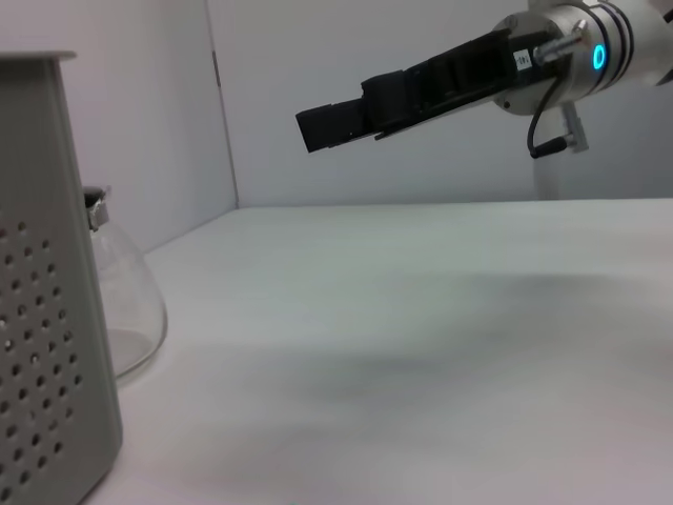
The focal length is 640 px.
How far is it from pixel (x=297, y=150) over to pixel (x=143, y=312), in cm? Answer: 44.3 centimeters
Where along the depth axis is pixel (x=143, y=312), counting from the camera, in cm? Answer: 43.6 centimeters
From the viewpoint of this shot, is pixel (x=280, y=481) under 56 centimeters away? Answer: Yes
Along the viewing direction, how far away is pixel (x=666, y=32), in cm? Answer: 38.5 centimeters
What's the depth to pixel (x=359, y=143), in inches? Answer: 31.7 inches
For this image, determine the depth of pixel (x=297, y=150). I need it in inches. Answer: 32.8 inches
